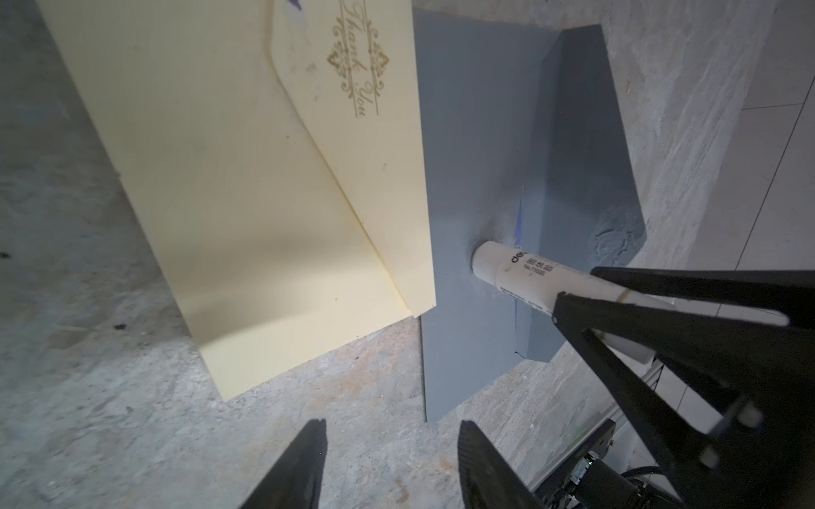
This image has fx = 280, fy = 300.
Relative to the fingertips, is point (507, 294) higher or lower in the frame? Higher.
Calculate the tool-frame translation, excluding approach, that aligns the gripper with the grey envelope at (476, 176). Right by 4.9 centimetres, up by 6.0 centimetres.
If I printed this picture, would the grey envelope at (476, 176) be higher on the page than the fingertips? Yes.
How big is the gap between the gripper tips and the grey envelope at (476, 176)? Approximately 12.9 centimetres.
